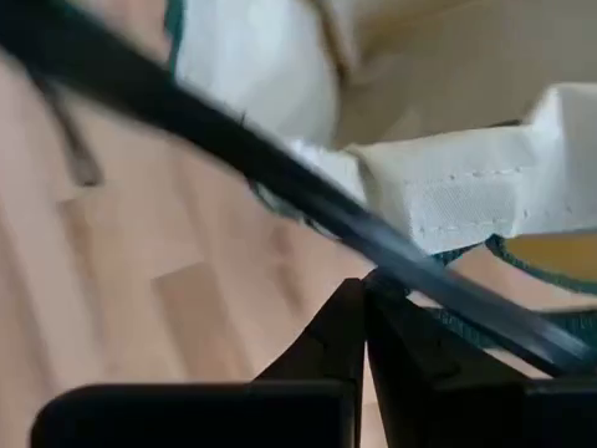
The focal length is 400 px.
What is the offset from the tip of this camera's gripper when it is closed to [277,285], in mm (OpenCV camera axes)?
(-30, 16, 120)

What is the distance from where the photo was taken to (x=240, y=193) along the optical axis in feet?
0.757

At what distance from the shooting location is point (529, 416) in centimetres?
3.4

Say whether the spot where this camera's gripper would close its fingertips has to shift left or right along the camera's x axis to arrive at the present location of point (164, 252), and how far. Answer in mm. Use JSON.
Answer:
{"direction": "left", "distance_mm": 98}

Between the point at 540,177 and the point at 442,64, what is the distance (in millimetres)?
119

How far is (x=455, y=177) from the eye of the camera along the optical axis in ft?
0.310

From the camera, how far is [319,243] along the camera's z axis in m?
0.220

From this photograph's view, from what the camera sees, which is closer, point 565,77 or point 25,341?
point 565,77

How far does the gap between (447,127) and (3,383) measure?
1.065 feet

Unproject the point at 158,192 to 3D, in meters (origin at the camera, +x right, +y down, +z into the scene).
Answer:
(-0.082, -0.019, 0.244)

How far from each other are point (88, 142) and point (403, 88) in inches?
7.48

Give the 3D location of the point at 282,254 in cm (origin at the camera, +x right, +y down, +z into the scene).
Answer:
(-0.8, 1.7, 22.6)

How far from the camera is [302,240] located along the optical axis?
8.74 inches

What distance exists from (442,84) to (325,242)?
0.101 m

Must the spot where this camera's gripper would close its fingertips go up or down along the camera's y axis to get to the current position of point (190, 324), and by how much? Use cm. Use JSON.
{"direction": "down", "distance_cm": 4.0}

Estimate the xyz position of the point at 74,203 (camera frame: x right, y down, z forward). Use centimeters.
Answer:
(-13.9, -1.3, 26.1)

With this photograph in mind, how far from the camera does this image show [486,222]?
9.6 cm

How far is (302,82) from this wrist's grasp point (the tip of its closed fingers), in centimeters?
11.9

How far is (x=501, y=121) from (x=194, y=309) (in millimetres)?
196

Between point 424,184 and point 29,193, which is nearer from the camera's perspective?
point 424,184

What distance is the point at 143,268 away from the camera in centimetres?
25.0

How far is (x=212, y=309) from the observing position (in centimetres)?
23.9

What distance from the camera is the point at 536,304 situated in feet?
0.625

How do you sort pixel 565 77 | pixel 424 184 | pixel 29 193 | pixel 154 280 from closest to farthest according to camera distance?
pixel 424 184 < pixel 565 77 < pixel 154 280 < pixel 29 193

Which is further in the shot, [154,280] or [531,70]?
[154,280]

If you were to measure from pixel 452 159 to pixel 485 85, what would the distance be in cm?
12.3

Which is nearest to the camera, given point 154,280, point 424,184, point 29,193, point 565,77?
point 424,184
